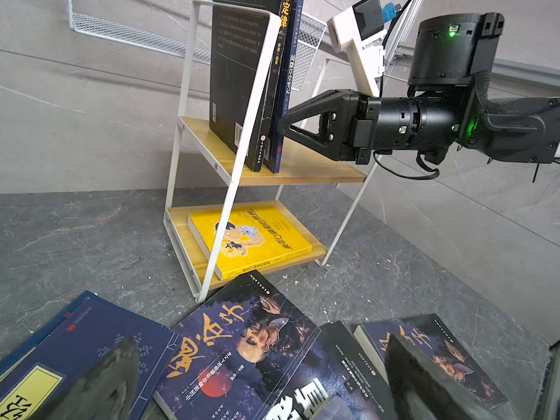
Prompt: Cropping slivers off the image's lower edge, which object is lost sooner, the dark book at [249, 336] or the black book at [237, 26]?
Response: the dark book

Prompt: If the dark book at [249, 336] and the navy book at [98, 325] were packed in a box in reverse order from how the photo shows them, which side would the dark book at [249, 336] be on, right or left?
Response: left

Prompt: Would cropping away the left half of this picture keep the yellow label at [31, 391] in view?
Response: no

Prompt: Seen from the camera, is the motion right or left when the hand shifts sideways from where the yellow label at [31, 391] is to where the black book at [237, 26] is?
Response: right

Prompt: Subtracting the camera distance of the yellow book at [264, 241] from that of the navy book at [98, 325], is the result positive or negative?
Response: negative

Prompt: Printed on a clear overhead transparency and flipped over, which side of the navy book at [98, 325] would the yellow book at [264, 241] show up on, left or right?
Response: left

